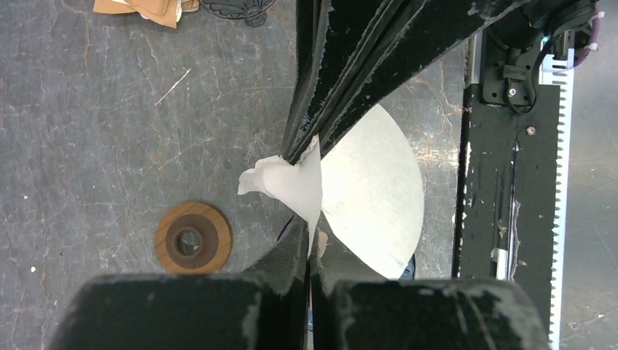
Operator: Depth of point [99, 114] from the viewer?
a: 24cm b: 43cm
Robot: b: 43cm
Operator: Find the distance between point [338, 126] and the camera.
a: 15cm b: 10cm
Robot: b: 10cm
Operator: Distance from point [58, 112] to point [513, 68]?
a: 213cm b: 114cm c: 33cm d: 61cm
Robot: d: 61cm
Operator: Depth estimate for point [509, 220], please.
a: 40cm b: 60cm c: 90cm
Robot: a: 40cm
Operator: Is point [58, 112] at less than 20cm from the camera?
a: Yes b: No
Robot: b: No
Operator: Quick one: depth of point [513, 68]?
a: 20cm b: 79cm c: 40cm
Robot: c: 40cm
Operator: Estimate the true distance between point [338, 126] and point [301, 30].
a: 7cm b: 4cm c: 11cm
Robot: b: 4cm
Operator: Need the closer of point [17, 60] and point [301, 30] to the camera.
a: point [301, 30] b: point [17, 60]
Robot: a: point [301, 30]
